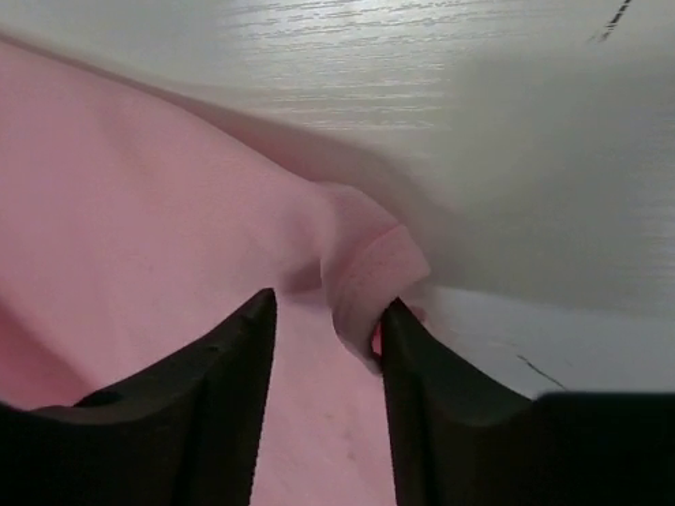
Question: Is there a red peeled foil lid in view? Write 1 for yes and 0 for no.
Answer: 0

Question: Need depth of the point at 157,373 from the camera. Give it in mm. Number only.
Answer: 91

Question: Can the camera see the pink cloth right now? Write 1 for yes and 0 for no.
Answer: 1

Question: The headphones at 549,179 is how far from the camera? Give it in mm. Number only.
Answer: no headphones visible

